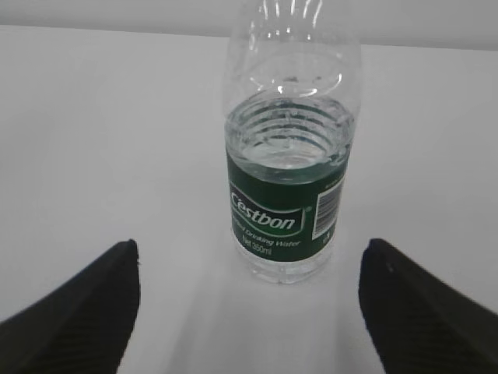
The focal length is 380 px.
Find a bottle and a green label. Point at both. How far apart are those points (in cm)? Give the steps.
Bottle: pixel (292, 79), depth: about 38.9 cm
Green label: pixel (282, 222), depth: about 17.2 cm
Gap in the image plane: about 12.0 cm
Depth gap = 38.9 - 17.2 = 21.7 cm
Total distance = sqrt(gap in the image plane^2 + depth gap^2) = sqrt(12.0^2 + 21.7^2) = 24.8 cm
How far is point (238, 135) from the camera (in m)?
0.16
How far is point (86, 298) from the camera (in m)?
0.08
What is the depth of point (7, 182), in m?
0.28
